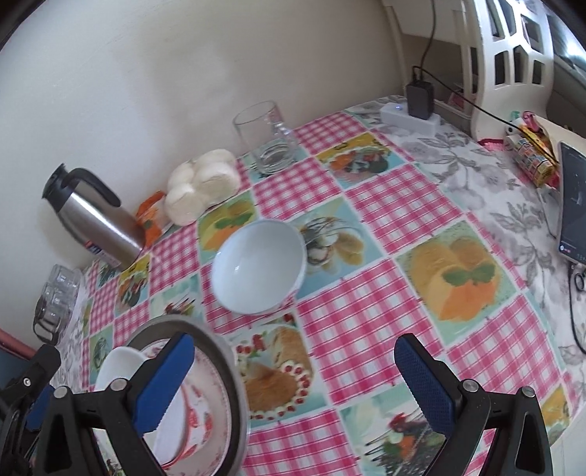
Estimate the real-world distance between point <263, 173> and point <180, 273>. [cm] Approx. 24cm
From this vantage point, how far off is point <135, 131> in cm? Approx. 42cm
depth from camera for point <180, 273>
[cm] Approx. 37cm
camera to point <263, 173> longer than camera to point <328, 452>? Yes
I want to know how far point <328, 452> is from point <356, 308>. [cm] Approx. 16cm
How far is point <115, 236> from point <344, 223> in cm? Approx. 45cm
